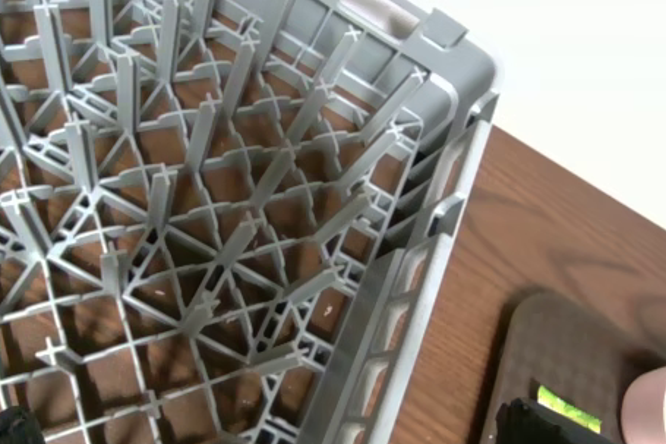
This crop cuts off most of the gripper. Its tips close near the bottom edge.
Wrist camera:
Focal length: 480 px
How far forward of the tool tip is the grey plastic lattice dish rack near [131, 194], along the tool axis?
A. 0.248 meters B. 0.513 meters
A
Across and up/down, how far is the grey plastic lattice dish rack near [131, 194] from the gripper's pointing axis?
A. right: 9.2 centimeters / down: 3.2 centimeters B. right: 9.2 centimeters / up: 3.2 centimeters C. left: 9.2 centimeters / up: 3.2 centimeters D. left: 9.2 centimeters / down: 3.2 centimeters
D
